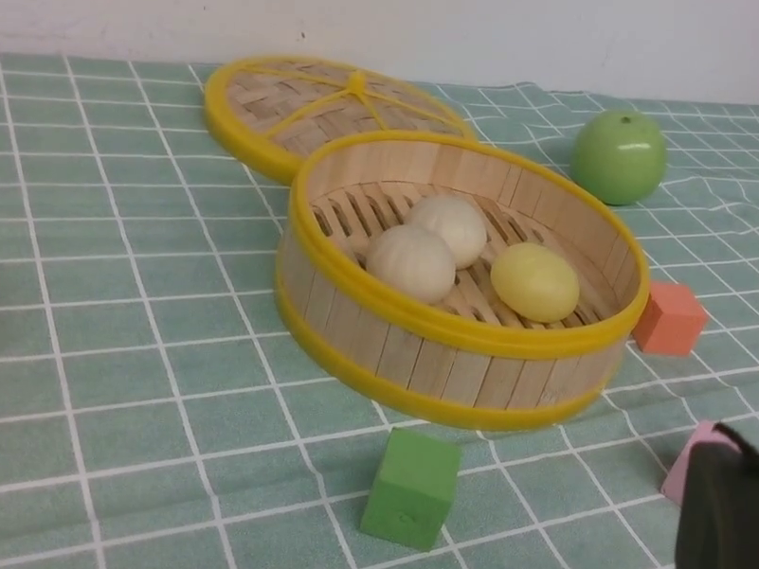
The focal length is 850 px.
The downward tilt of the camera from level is 34 deg.
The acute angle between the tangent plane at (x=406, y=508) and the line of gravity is 1 deg.
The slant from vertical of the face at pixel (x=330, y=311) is 1 deg.
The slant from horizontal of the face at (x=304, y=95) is 6 deg.
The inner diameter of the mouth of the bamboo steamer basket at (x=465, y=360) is 8.3 inches.
